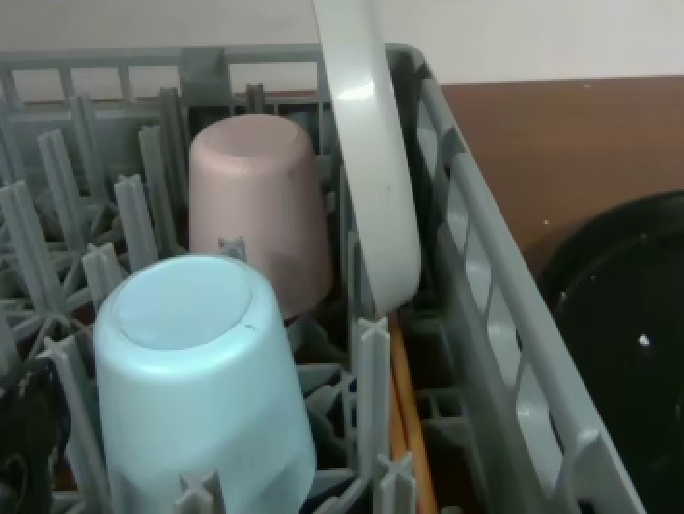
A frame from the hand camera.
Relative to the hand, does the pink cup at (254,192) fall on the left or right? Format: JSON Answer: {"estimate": "left"}
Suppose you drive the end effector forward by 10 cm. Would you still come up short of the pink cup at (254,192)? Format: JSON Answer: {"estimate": true}
